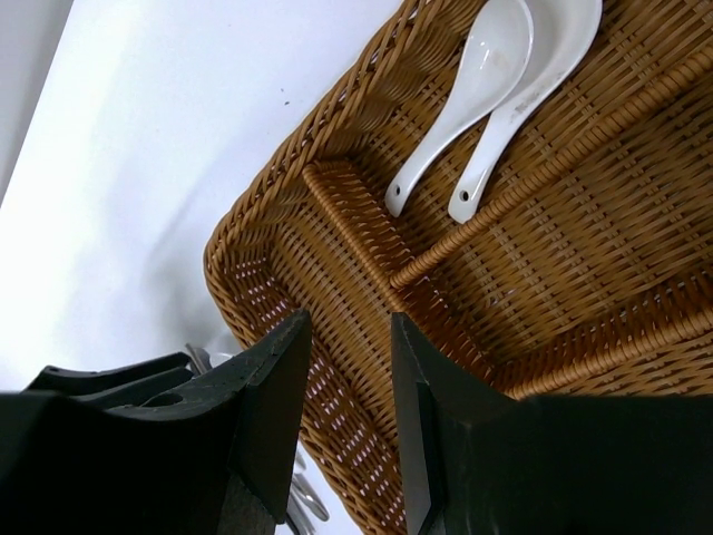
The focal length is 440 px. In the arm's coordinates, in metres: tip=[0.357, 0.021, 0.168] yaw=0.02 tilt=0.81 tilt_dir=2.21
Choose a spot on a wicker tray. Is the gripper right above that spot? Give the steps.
Wicker tray: at (573, 287)
Where the gripper would land: (480, 248)
Offset right in the picture ≈ 0.054 m
Offset up in the picture ≈ -0.017 m
Picture right, in the arm's axes = (cos(yaw), sin(yaw)) = (cos(0.02), sin(0.02)) = (1.000, 0.020)
Picture up, in the arm's axes = (-sin(yaw), cos(yaw)) = (-0.020, 1.000)
Move = offset right * picture right + offset up * picture up = 0.054 * (1.000, 0.020) + (-0.017) * (-0.020, 1.000) = (0.054, -0.016) m
Goal = tip + move = (0.357, 0.021) + (0.054, -0.016) = (0.411, 0.005) m
Length of the move = sqrt(0.054^2 + (-0.016)^2) = 0.056 m
Lined up (within 0.02 m)? 0.056 >= 0.02, so no
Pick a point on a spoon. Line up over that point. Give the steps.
Spoon: at (498, 44)
Where the gripper would land: (480, 248)
Offset right in the picture ≈ 0.010 m
Offset up in the picture ≈ 0.111 m
Picture right, in the arm's axes = (cos(yaw), sin(yaw)) = (cos(0.02), sin(0.02)) = (1.000, 0.020)
Picture up, in the arm's axes = (-sin(yaw), cos(yaw)) = (-0.020, 1.000)
Move = offset right * picture right + offset up * picture up = 0.010 * (1.000, 0.020) + 0.111 * (-0.020, 1.000) = (0.008, 0.111) m
Goal = tip + move = (0.357, 0.021) + (0.008, 0.111) = (0.365, 0.132) m
Length of the move = sqrt(0.008^2 + 0.111^2) = 0.111 m
Lined up to begin with (within 0.02 m)? 0.111 >= 0.02, so no
